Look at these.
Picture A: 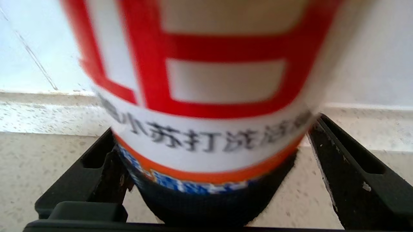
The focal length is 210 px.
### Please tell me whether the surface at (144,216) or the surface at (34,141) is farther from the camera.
I'd go with the surface at (34,141).

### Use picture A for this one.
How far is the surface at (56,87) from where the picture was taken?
Close to 7in.

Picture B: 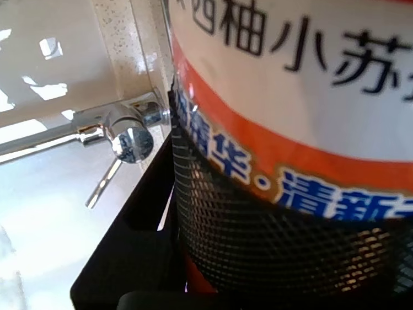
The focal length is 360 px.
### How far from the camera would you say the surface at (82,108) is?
Maybe 20in.

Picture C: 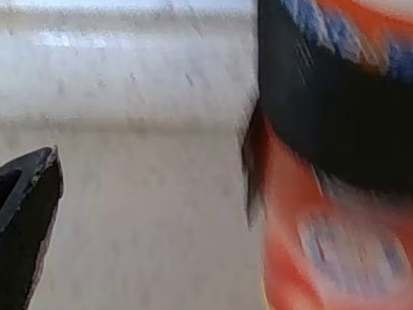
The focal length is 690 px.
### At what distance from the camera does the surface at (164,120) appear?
Approximately 10in.

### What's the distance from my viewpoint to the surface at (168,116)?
Maybe 10in.

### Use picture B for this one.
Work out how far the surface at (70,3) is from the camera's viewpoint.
It's 17in away.

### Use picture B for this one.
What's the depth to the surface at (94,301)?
It's roughly 3in from the lens.

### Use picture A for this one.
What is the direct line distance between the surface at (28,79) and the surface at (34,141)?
That's roughly 2in.

